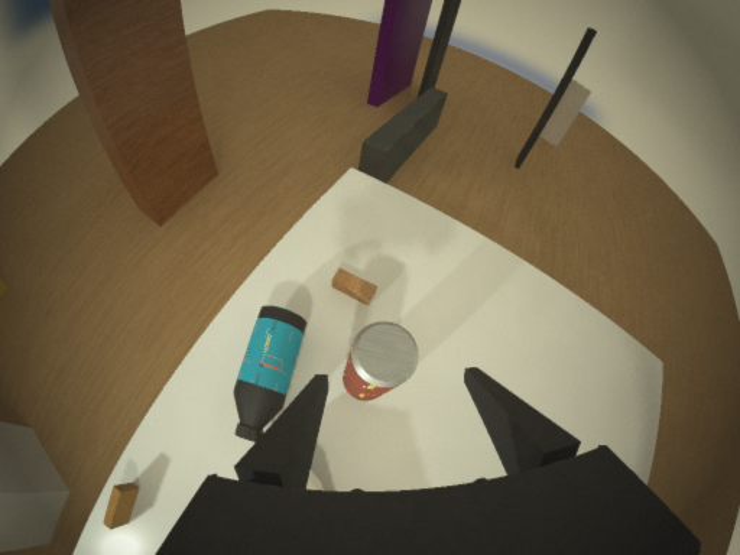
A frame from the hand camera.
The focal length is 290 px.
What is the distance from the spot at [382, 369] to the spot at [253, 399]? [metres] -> 0.14
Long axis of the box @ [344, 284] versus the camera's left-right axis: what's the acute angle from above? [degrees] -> 26
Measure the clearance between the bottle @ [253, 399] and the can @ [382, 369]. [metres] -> 0.05
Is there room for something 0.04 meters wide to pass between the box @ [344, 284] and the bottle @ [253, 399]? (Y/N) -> Y
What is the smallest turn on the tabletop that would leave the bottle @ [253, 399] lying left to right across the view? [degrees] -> 79
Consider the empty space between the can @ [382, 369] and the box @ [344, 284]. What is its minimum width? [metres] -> 0.07
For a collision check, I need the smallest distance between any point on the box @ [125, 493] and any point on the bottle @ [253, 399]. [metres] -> 0.17
